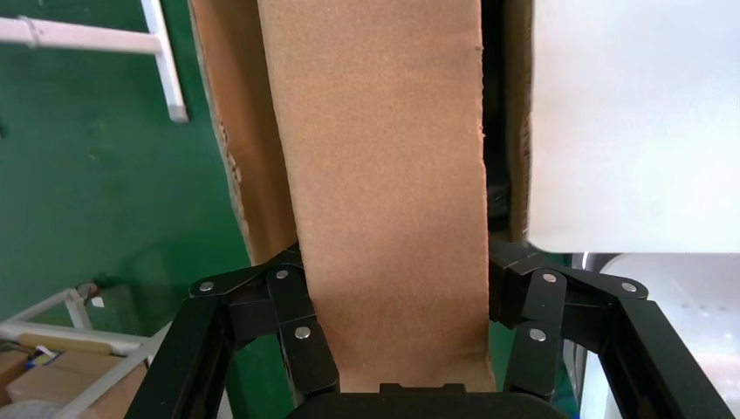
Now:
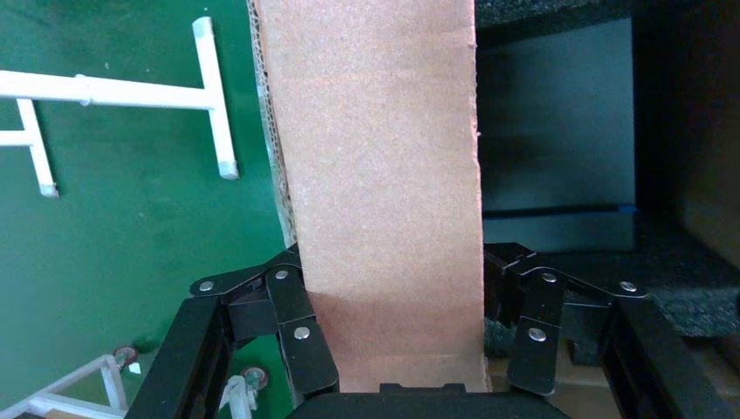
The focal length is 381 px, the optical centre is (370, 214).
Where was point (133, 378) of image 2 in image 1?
[96, 310]
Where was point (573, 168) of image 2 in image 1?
hidden
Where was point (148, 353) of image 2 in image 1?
[111, 289]
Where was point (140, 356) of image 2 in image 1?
[103, 291]
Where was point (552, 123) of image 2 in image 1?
hidden
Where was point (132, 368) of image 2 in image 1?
[94, 302]
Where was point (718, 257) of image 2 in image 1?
[501, 172]
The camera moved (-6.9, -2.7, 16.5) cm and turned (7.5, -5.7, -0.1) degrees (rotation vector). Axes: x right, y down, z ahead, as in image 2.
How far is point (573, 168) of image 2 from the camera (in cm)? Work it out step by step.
Match in image 1: hidden, so can't triangulate
Estimated depth ≈ 38.4 cm
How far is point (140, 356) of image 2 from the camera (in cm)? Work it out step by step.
Match in image 1: (103, 291)
Lens distortion: small
Corrected for the turn = (103, 291) rotated by (-7.5, 5.7, 0.1) degrees = (148, 338)
Shift in y = 338 - 356 = -18 px
Pixels from centre = 338 - 214 = 124 px
Depth = (focal length * move down - pixels from centre * move ahead) / shift = (381 * (-2.7) - 124 * 16.5) / (-18) = (-1028.7 - 2046) / (-18) = -3074.7 / (-18) = 170.8 cm
